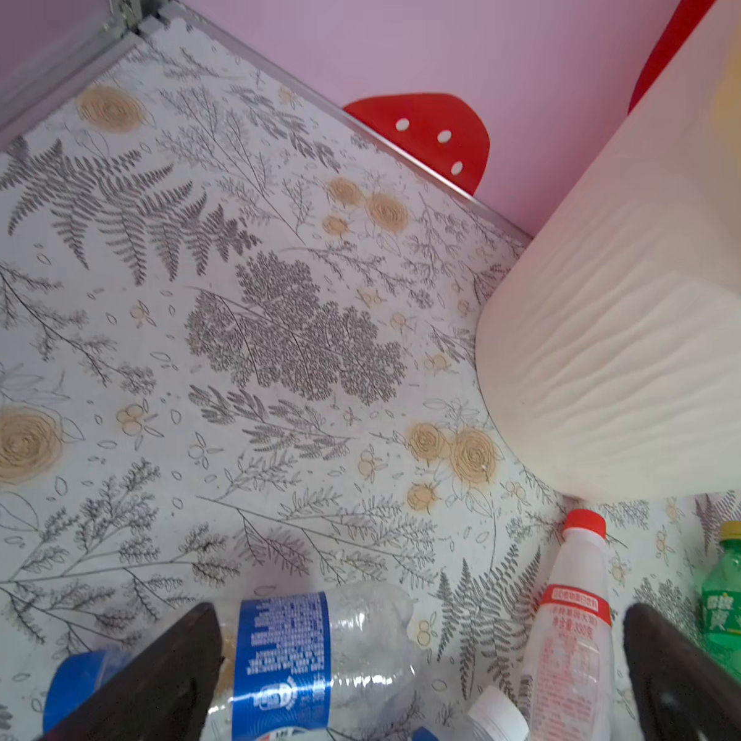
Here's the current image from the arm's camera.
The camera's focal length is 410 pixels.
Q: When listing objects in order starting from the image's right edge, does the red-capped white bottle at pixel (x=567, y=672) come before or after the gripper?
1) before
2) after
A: 1) before
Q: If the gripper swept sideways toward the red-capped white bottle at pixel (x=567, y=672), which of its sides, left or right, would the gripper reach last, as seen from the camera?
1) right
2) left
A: 1) right
